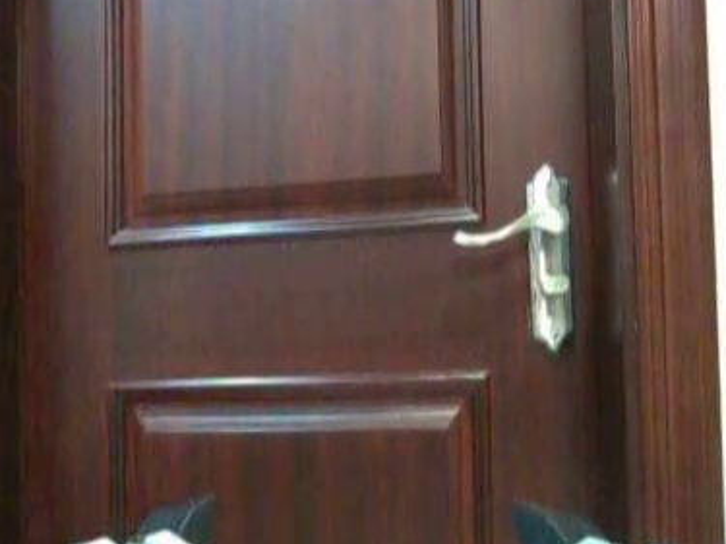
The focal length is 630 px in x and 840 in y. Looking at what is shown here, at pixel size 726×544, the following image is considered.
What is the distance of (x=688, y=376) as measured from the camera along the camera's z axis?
1.826 ft

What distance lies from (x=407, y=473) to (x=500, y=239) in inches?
8.40

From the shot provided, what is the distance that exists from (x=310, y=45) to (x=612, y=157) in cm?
33.8

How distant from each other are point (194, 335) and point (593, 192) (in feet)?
1.482

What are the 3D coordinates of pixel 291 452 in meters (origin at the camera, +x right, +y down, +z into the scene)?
(-0.080, 0.152, 0.698)

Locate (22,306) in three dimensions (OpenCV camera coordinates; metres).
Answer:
(-0.406, 0.031, 0.730)

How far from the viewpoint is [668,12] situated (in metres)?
0.583

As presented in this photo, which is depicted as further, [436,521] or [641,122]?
[436,521]

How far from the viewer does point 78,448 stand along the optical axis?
28.33 inches

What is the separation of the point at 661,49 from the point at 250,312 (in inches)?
17.91

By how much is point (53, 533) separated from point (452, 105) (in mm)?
591

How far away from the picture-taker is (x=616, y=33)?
614mm

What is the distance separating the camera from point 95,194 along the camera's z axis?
738 mm

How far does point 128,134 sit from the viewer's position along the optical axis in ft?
2.429

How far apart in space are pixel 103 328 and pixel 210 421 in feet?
0.504

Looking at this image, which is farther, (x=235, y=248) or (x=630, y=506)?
(x=235, y=248)

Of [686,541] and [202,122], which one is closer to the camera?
[686,541]

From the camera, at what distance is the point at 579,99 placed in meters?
0.690

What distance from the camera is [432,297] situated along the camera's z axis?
0.694 m

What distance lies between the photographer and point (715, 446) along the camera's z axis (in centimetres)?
54.8

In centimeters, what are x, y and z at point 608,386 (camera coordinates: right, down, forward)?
(24.4, 8.6, 63.3)
